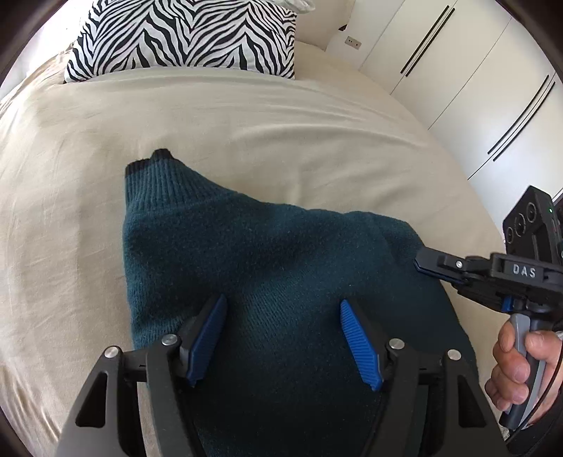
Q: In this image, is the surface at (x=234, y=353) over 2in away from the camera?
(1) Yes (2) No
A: (1) Yes
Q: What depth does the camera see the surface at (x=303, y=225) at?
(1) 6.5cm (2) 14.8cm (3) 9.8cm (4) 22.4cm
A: (2) 14.8cm
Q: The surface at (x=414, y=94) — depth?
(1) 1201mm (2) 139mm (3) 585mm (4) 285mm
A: (1) 1201mm
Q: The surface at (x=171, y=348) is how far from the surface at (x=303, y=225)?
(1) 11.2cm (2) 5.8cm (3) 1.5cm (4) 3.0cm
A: (1) 11.2cm
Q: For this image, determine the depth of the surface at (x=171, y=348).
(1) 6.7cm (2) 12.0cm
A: (1) 6.7cm
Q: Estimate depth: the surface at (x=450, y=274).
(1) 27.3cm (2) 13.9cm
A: (2) 13.9cm
